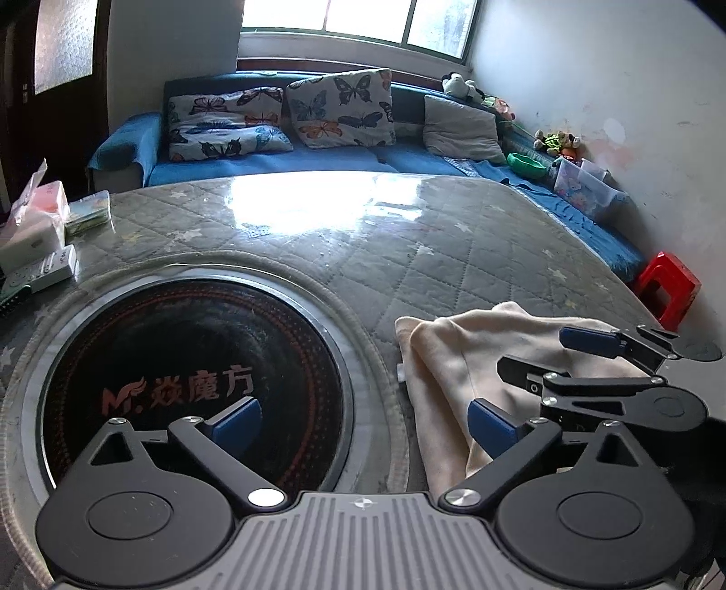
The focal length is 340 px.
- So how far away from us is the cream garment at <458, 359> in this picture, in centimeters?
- I'd say 22.1 cm.
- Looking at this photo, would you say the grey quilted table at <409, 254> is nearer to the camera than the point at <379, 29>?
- yes
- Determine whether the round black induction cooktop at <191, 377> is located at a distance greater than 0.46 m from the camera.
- no
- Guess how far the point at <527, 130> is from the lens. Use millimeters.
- The camera is 2086 mm from the point at <527, 130>.
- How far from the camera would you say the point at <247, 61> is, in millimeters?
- Maybe 1547 mm.
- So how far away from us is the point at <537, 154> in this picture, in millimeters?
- The camera is 1873 mm from the point at <537, 154>.
